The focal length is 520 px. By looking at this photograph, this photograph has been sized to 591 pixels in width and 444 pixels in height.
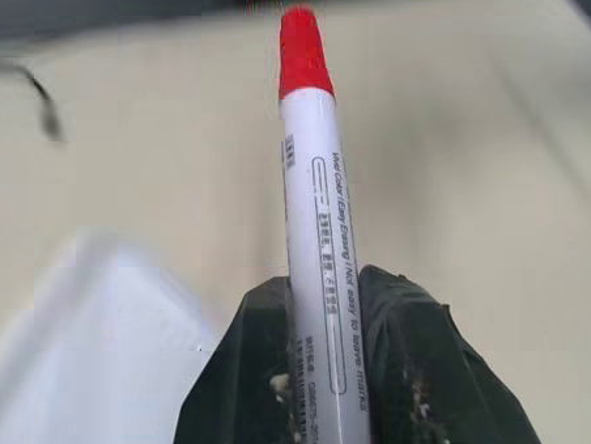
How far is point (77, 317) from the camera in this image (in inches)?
10.30

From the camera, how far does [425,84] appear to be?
0.38 m

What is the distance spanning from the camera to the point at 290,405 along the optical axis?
6.4 centimetres

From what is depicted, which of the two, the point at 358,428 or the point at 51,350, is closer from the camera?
the point at 358,428

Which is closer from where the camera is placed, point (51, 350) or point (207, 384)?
point (207, 384)

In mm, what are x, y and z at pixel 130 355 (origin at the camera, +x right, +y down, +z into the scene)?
(-78, 64, 240)

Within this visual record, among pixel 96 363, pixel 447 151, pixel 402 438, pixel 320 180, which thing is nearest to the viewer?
pixel 402 438

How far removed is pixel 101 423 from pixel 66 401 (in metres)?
0.02

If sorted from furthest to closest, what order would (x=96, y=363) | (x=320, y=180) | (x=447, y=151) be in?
1. (x=447, y=151)
2. (x=96, y=363)
3. (x=320, y=180)

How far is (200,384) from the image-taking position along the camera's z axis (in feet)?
0.22

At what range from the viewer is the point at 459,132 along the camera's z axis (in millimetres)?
328

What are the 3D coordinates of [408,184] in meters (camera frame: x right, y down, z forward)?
(0.065, -0.021, 0.298)

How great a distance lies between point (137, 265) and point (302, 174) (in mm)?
198

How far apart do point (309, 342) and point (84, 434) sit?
6.93 inches

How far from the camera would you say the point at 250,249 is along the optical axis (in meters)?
0.28

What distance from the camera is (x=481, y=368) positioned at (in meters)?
0.07

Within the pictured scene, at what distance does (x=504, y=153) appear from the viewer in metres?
0.31

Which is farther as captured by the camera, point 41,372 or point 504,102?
point 504,102

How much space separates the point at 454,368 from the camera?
2.56 inches

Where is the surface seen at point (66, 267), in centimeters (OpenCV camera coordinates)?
(-13.1, 2.6, 29.0)

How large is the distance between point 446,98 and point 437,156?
0.218 feet

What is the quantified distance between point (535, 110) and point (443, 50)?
10.3 cm

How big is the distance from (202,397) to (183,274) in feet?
0.70
